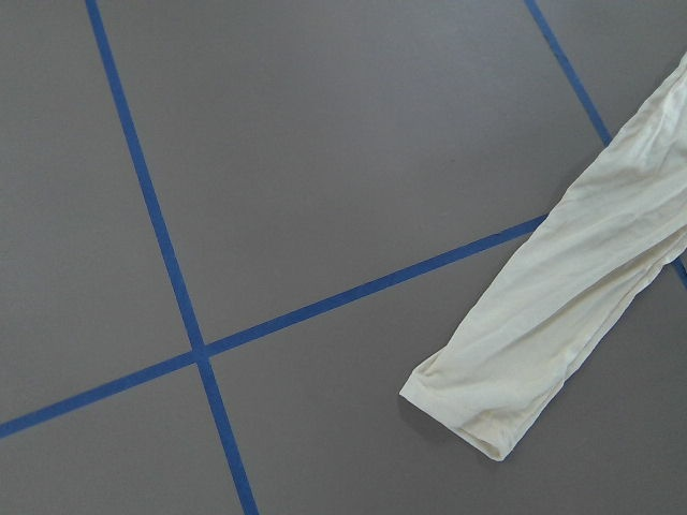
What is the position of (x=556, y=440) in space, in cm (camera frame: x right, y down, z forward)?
(16.6, 14.1, 38.9)

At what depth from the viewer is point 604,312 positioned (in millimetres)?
410

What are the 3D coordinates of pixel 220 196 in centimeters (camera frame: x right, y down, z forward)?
(-10.6, -5.4, 42.7)

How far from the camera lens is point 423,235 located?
427mm

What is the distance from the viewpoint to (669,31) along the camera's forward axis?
1.607 feet

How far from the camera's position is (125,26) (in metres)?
0.47

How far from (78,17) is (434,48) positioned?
0.34 metres

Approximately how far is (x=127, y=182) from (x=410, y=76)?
0.890 ft

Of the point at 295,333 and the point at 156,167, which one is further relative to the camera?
the point at 156,167

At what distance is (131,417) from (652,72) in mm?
556

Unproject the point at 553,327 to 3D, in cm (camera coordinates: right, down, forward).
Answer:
(17.0, 5.5, 40.6)

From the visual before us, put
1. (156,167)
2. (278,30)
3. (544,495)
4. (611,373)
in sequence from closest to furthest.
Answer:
(544,495), (611,373), (156,167), (278,30)

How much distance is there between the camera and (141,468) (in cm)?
37.2

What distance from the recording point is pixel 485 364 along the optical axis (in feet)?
1.30

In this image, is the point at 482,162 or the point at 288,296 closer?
the point at 288,296

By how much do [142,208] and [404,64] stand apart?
0.27 m

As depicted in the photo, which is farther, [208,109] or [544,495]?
[208,109]

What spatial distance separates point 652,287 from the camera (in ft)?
1.39

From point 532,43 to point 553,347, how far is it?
28.9cm

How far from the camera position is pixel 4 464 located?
368 mm

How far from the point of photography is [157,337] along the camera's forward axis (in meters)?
0.40

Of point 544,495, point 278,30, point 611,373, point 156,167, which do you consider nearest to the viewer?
point 544,495

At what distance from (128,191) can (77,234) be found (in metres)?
0.05
